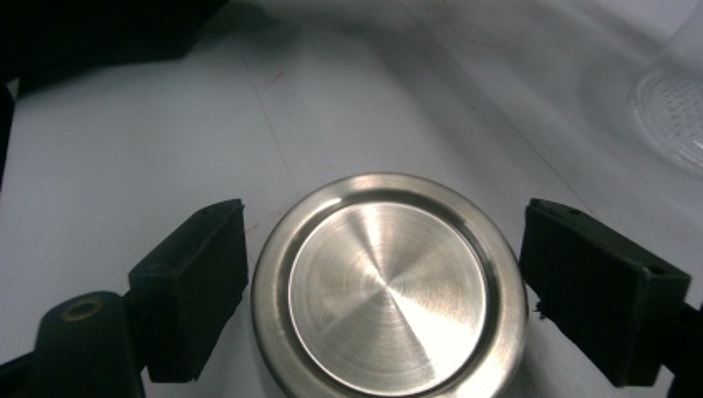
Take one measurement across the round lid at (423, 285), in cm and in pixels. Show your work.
True size ≈ 5.9 cm
Opposite edges: (254, 285), (523, 285)
Apparent size = 523 - 254 = 269 px
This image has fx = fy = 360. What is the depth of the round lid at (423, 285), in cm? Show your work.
Depth = focal length × true size / apparent size = 360 × 5.9 / 269 = 7.9 cm
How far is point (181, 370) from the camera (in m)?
0.063
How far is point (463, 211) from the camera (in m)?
0.087
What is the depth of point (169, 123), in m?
0.155
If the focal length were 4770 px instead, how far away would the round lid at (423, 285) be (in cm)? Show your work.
Depth = focal length × true size / apparent size = 4770 × 5.9 / 269 = 104.6 cm
